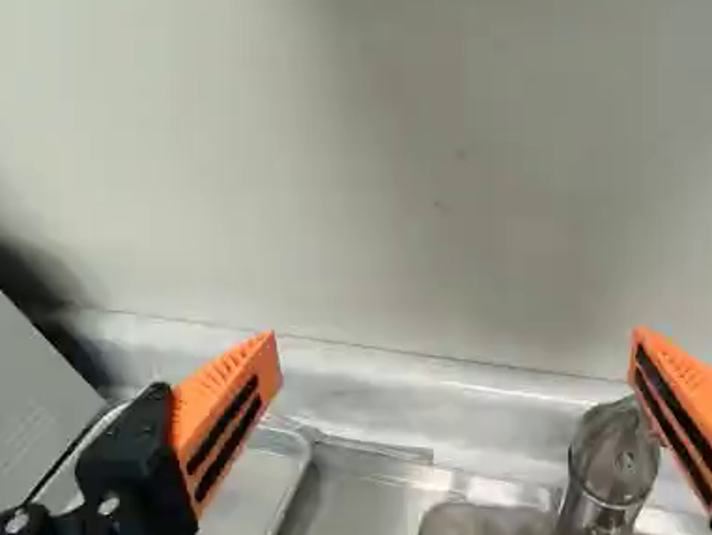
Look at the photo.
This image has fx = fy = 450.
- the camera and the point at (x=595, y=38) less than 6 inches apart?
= no
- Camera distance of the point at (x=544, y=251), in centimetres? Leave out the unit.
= 28.6
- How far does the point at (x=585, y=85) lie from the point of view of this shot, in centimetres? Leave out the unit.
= 20.8
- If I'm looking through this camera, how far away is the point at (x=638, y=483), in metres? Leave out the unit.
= 0.218
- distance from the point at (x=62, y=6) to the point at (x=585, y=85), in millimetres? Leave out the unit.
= 315
